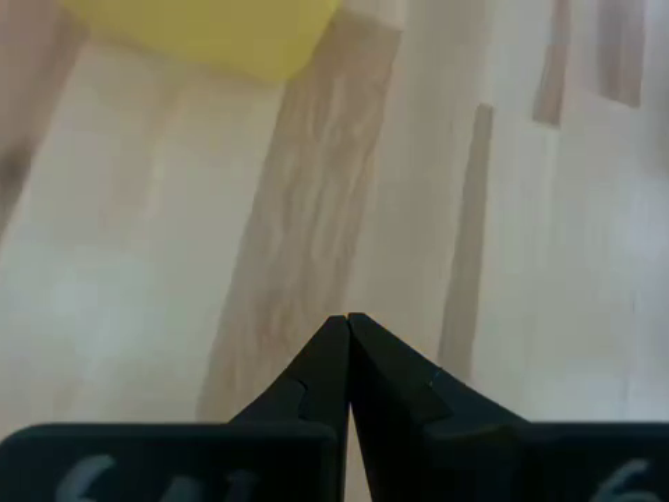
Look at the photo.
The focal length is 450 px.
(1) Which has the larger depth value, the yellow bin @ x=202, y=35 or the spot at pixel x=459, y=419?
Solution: the yellow bin @ x=202, y=35
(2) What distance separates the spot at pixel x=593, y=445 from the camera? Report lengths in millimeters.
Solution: 36 millimeters
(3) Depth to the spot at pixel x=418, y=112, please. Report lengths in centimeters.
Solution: 21.8 centimeters
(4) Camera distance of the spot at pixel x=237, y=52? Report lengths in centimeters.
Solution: 20.2 centimeters
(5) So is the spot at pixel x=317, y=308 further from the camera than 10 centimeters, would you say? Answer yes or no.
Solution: yes
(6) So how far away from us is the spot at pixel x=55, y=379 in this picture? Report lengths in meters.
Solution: 0.158 meters
